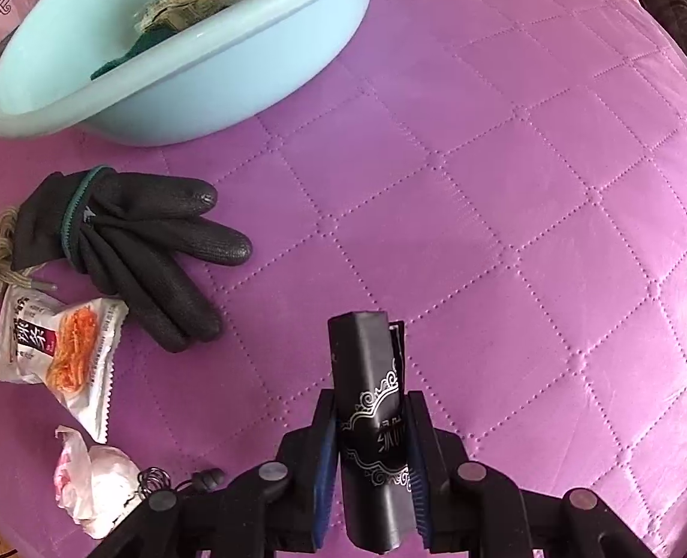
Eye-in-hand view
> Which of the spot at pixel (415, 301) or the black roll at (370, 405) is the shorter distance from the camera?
black roll at (370, 405)
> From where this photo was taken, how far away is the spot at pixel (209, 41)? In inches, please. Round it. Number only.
4
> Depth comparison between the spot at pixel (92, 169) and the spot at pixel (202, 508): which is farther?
spot at pixel (92, 169)
